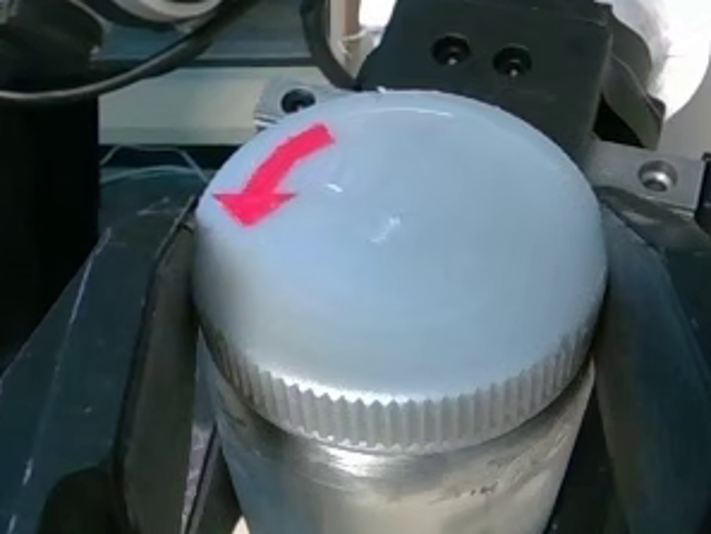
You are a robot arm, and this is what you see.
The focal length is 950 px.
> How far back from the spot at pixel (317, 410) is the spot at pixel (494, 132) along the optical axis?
2.1 cm
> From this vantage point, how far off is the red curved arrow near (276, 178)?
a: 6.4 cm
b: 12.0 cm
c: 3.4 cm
b
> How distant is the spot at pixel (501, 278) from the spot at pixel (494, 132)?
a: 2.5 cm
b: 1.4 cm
a
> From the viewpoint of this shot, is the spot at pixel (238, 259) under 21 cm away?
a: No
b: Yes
b
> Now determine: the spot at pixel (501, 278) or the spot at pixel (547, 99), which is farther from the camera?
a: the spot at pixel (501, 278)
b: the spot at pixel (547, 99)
b
